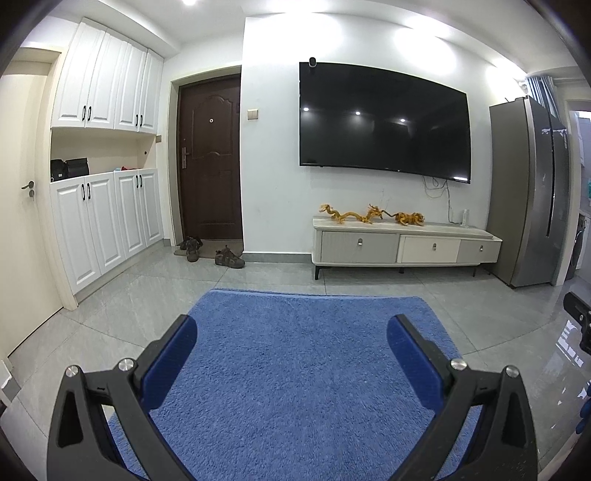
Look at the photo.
What distance separates the spot at pixel x=256, y=255 from the camera?
a. 1.99 meters b. 8.20 meters c. 4.04 meters d. 0.98 meters
Answer: a
How much distance separates the camera from the spot at pixel x=413, y=154?
a. 1.53 meters b. 3.20 meters
Answer: a
In this photo, does the spot at pixel x=450, y=196 lie less than 3.8 meters from the point the shot was taken from?
a. Yes b. No
Answer: a
